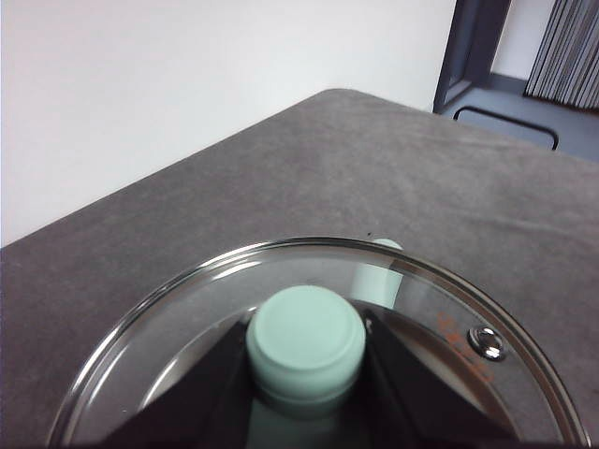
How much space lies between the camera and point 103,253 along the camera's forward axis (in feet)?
1.47

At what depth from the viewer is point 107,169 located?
20.28 inches

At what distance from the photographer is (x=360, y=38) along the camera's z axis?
0.88m

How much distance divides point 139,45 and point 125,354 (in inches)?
17.13

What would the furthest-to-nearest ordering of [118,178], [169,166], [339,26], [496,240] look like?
[339,26] > [169,166] > [118,178] > [496,240]

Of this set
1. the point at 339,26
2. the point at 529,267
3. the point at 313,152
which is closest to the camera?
the point at 529,267

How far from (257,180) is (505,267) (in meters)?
0.32

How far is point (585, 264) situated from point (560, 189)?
0.16 metres

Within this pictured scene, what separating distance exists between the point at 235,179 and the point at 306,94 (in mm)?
302

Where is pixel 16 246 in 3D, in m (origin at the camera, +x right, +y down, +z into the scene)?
(-0.307, 0.023, 0.451)

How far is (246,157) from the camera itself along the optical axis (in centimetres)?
62.0

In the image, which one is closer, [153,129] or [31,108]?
[31,108]

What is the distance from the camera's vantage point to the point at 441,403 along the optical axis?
2.99 inches

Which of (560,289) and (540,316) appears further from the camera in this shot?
(560,289)

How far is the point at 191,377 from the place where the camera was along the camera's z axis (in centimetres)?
8.7

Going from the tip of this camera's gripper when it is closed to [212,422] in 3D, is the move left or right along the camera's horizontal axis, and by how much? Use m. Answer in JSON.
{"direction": "left", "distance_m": 0.018}

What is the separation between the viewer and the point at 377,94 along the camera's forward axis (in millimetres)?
1051

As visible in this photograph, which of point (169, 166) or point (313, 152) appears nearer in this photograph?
point (169, 166)

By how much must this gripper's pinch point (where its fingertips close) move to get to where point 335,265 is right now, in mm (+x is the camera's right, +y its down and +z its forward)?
(11, -13, 54)

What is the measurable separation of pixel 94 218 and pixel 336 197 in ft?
0.96

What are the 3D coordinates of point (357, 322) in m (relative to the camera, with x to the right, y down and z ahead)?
(0.013, 0.025, 0.110)

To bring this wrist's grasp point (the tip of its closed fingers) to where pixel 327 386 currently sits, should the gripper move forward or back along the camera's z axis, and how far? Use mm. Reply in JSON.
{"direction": "back", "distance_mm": 25}

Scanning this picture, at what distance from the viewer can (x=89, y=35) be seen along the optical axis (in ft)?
1.43

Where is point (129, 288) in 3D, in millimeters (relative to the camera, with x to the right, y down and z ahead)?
(-171, 62, 412)

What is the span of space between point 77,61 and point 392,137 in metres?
0.46

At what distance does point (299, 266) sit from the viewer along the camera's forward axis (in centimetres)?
17.8

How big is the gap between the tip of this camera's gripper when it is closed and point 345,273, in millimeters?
54
